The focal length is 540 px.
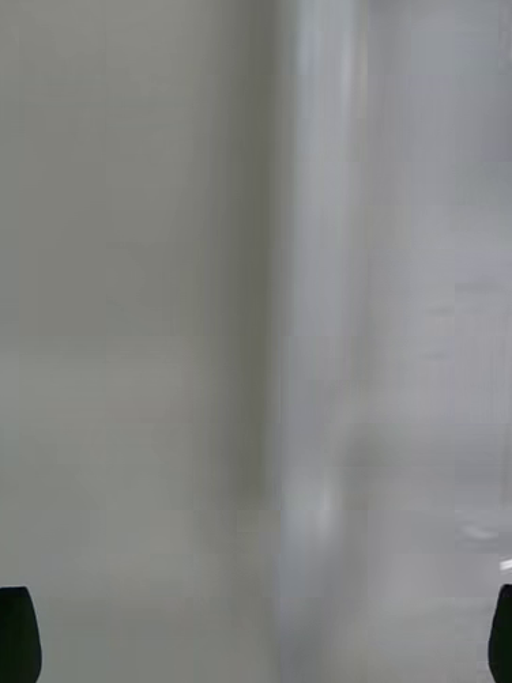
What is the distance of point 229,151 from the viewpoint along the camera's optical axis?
0.164 metres

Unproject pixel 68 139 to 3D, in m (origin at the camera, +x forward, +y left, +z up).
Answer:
(0.165, 0.058, 0.063)

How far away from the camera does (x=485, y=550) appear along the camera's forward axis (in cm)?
17.4

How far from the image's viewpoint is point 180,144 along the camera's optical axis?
0.538 feet

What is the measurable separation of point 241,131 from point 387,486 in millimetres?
121

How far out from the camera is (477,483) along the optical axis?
0.171 meters

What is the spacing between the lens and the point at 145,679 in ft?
0.624

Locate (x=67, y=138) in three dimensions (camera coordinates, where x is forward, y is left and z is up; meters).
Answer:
(0.165, 0.059, 0.064)

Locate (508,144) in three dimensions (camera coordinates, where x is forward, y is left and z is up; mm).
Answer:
(156, -74, 58)

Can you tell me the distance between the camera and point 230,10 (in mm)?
158

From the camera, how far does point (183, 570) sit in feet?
0.603

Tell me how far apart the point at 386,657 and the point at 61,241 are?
17.8 cm

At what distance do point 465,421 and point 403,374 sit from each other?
0.081ft

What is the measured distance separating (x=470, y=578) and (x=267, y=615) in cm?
6.9

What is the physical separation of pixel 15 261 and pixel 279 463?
0.354 ft

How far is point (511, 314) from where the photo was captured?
0.162 meters

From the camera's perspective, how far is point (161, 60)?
16.1 cm

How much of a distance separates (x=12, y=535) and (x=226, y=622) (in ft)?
0.263
